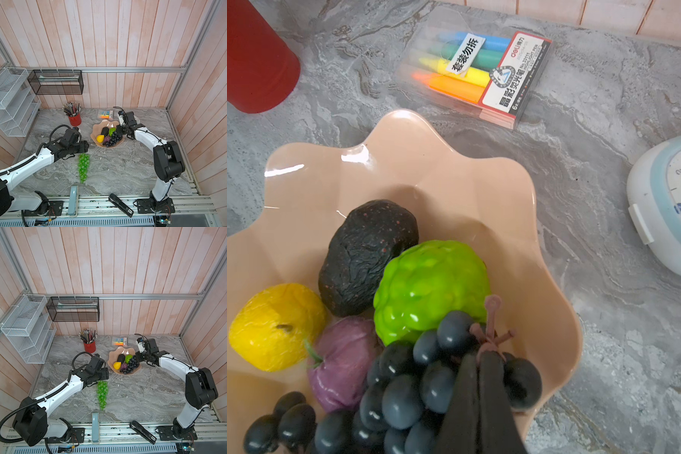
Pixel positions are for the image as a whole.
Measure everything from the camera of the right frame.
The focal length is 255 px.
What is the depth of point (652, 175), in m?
0.186
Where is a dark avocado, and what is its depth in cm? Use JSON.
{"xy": [365, 256], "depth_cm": 17.0}
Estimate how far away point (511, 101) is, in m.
0.237
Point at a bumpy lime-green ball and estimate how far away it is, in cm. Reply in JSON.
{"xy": [431, 286], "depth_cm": 13.9}
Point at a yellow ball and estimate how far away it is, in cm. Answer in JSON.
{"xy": [276, 326], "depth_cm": 14.6}
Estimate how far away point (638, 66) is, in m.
0.252
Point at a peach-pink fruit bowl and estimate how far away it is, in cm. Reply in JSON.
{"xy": [371, 173], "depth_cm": 20.9}
